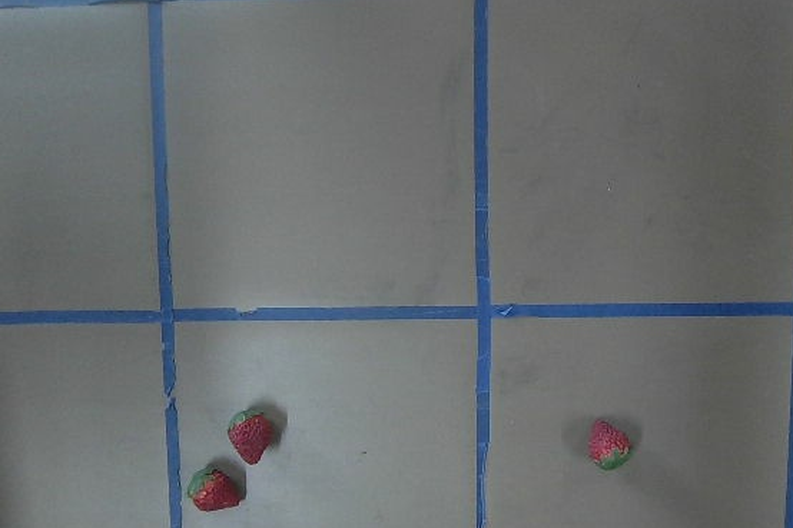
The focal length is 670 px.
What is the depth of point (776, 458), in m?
0.505
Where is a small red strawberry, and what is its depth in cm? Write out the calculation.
Position in the image: (249, 428)
Endpoints: (235, 447), (267, 421)
Span in the image = √((267 - 235)² + (447 - 421)²) = 41 px
True span ≈ 2.9 cm
Depth = focal length × true span / span in the image = 670 × 2.9 / 41 = 47.4 cm
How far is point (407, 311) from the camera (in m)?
0.503
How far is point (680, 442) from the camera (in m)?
0.507
